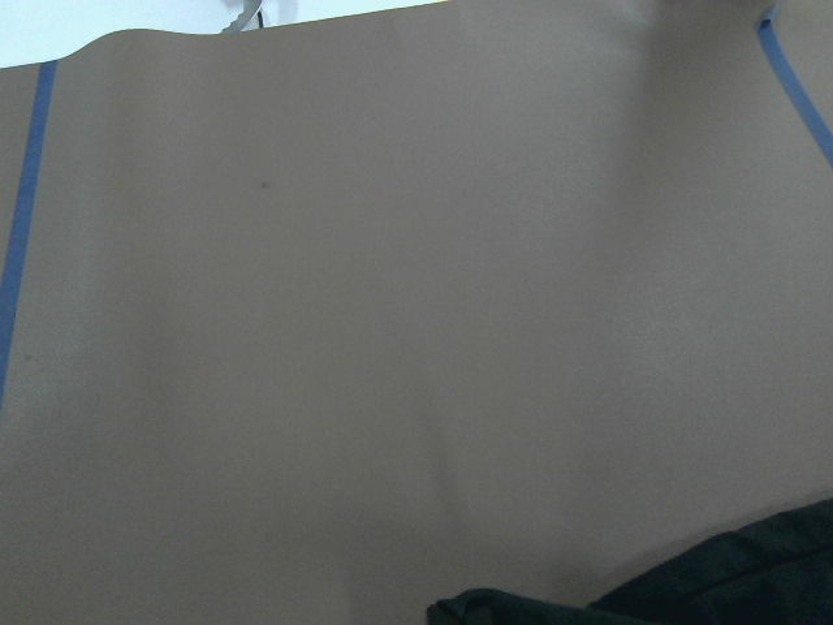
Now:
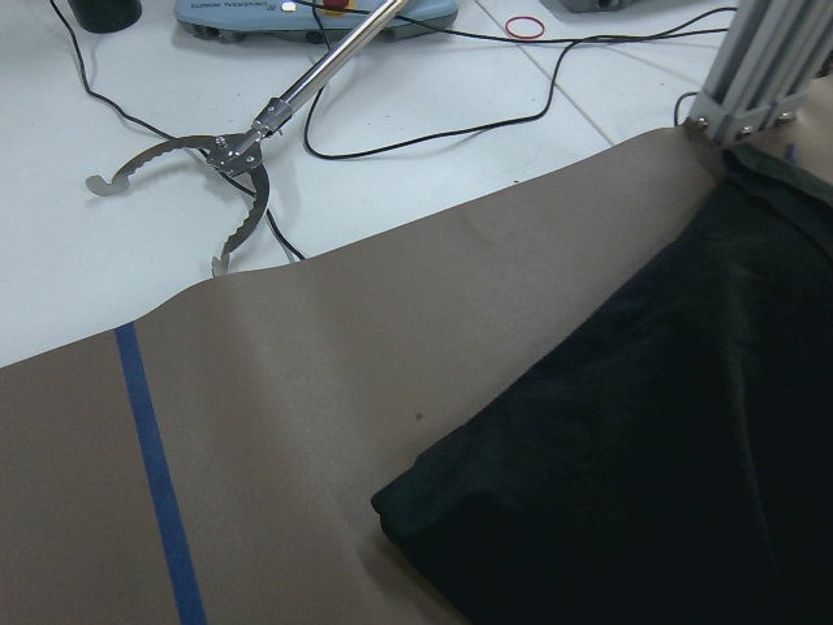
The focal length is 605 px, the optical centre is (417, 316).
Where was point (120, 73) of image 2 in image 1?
out of view
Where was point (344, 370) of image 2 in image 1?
[218, 134]
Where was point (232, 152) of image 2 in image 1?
out of view
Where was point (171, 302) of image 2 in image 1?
[94, 49]
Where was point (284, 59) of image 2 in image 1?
out of view
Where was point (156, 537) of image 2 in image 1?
[10, 230]
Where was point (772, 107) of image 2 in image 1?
out of view
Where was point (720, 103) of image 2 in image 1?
out of view
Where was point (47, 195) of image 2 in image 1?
out of view
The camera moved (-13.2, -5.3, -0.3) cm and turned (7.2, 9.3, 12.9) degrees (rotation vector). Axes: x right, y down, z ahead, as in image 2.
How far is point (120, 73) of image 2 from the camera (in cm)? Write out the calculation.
Same point in image 1: out of view, so can't triangulate
Depth by eye ~ 61.7 cm
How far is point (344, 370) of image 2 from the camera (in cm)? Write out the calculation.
Same point in image 1: (218, 134)
Lens distortion: small
With the camera's turn undone = (218, 134) rotated by (-7.2, -9.3, -12.9) degrees = (80, 266)
Shift in x = 80 - 344 = -264 px
Pixels from centre = 80 - 417 = -337 px
Depth = (focal length * move right - pixels from centre * move ahead) / shift = (605 * (-13.2) - (-337) * (-0.3)) / (-264) = (-7986 - 101.1) / (-264) = -8087.1 / (-264) = 30.6 cm
